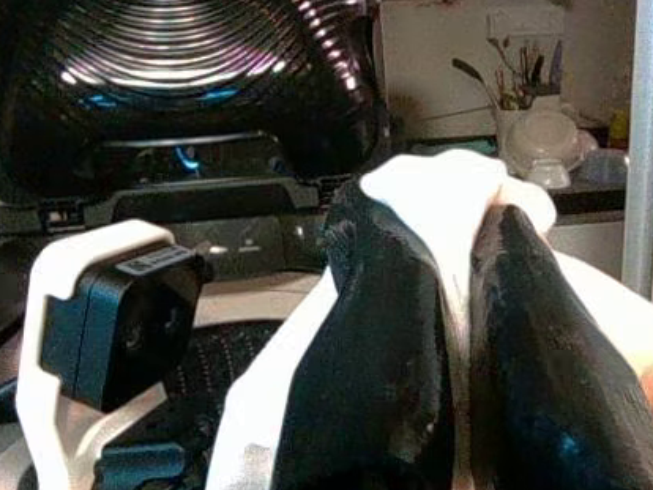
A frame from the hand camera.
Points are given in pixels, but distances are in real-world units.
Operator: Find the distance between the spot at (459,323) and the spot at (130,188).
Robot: 76.9 cm
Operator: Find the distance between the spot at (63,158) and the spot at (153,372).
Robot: 64.4 cm
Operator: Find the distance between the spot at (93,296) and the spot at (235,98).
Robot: 58.6 cm
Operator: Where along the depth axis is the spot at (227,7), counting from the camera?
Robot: 70.2 cm
